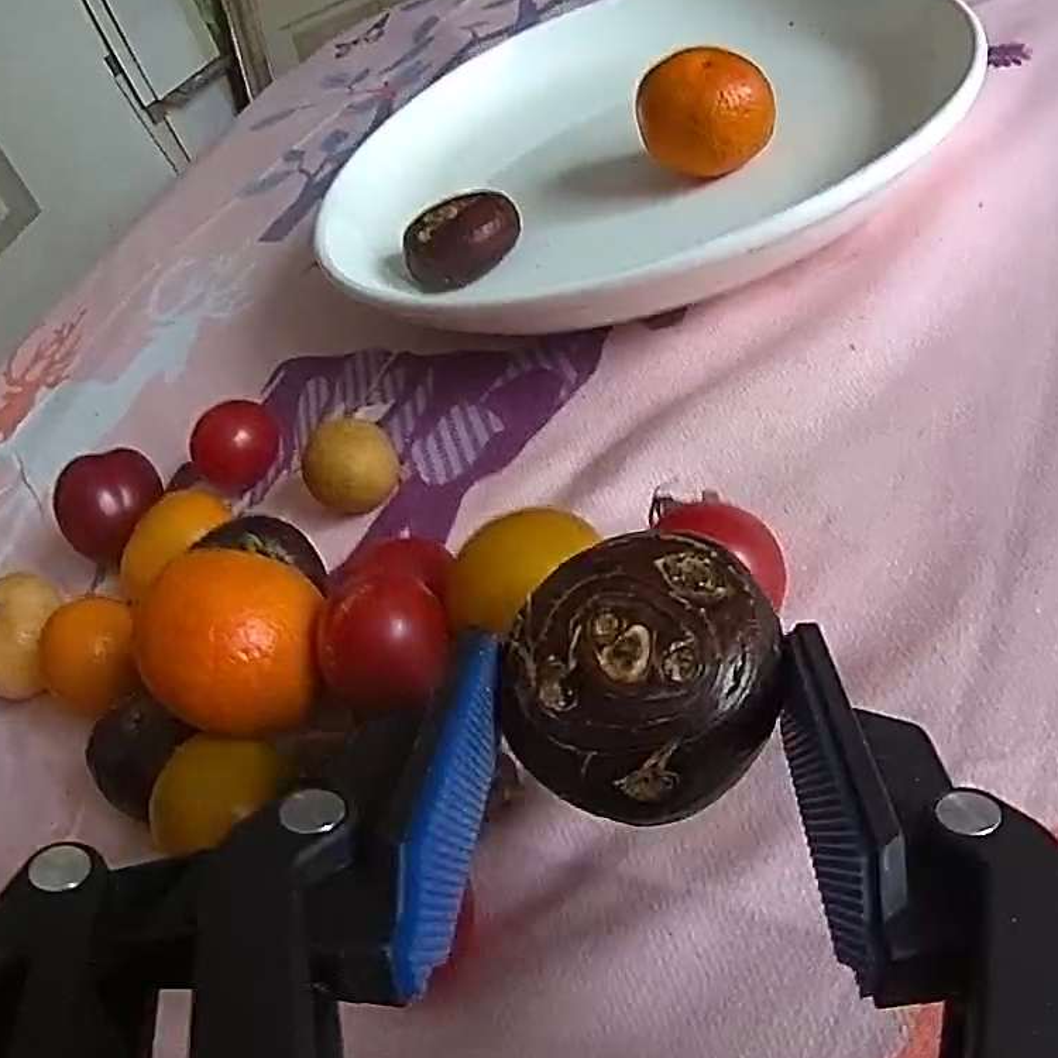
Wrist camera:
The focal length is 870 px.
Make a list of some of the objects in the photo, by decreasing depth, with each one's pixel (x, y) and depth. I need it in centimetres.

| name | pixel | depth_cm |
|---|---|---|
| red tomato | [234, 443] | 25.4 |
| yellow round fruit | [349, 464] | 22.6 |
| yellow round fruit | [172, 525] | 21.6 |
| red tomato | [429, 562] | 18.5 |
| red tomato | [735, 529] | 16.1 |
| yellow round fruit | [498, 566] | 16.0 |
| red tomato | [382, 642] | 15.1 |
| yellow round fruit | [208, 786] | 14.5 |

